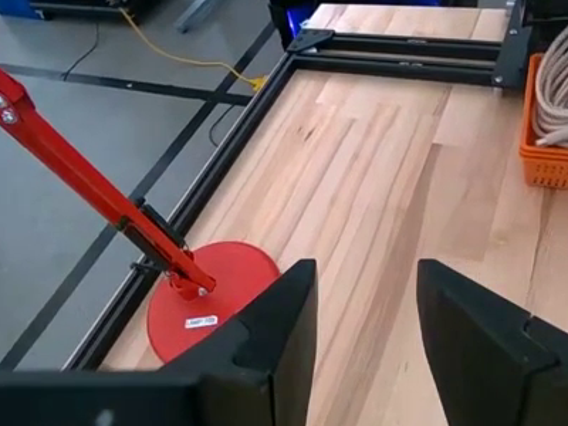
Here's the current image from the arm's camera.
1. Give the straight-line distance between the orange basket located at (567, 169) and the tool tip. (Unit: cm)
42.2 cm
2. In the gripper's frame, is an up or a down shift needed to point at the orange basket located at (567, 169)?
down
